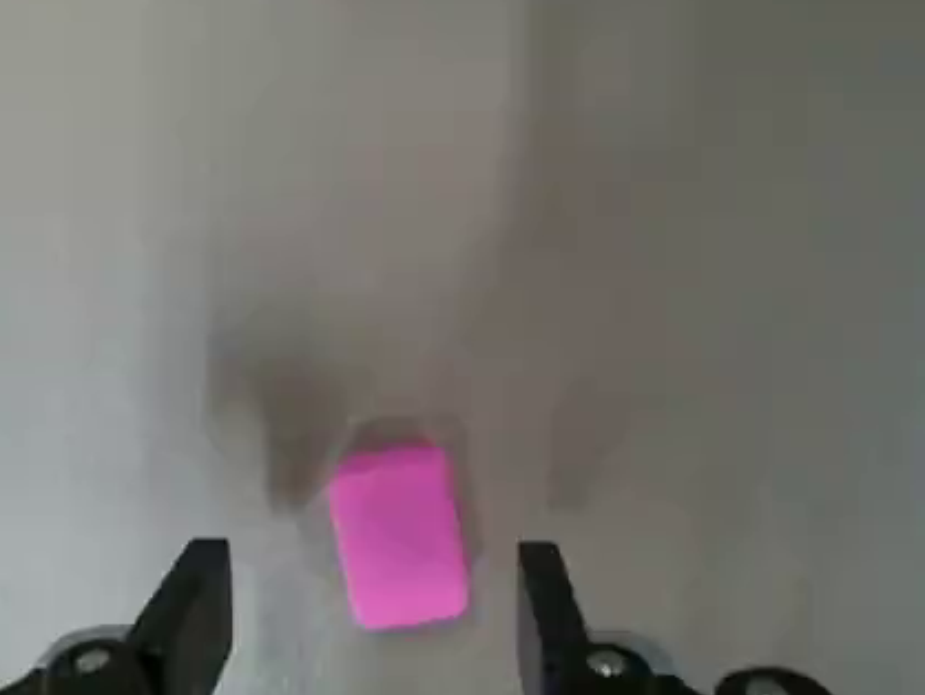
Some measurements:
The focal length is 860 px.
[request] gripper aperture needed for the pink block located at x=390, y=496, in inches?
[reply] I'd put it at 0.9in.
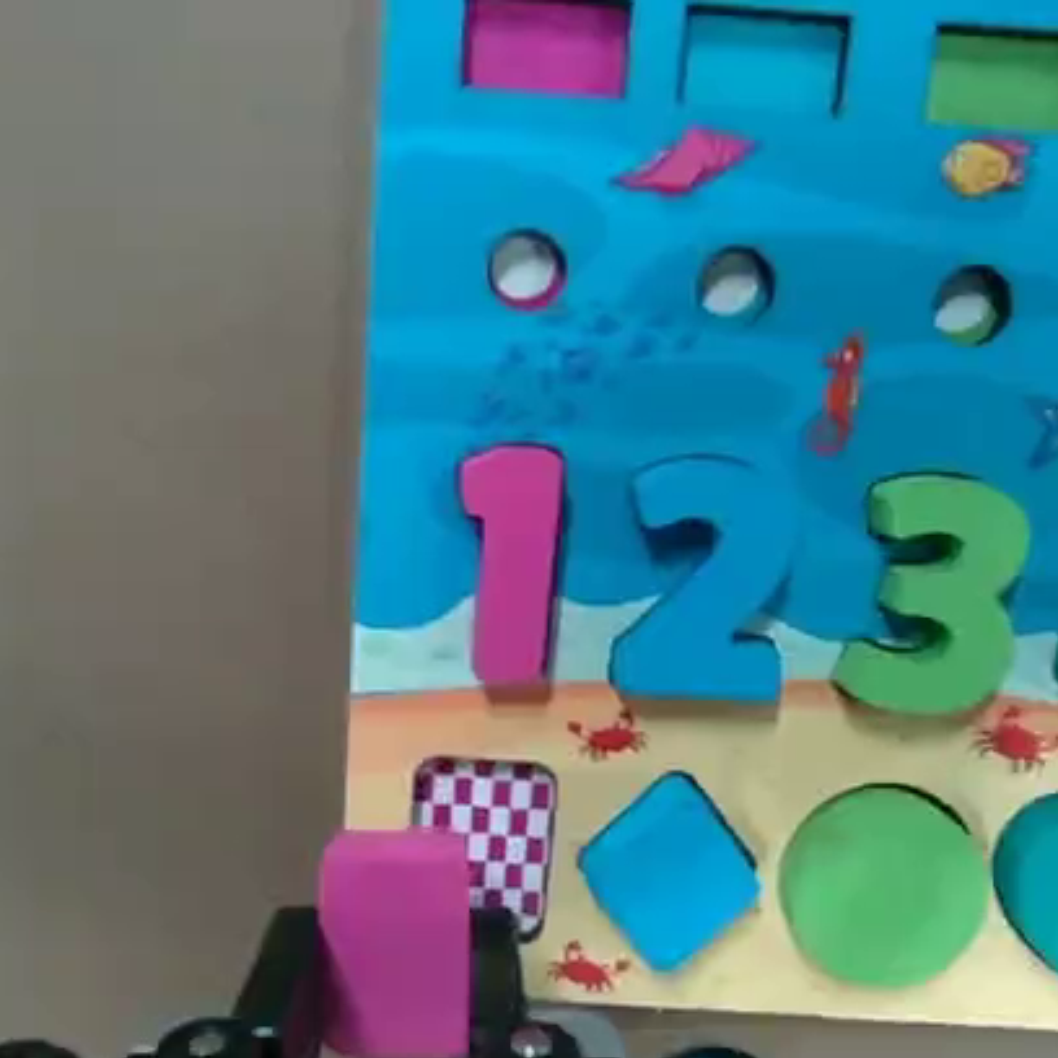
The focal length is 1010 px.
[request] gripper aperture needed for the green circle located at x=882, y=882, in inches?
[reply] I'd put it at 1.3in.
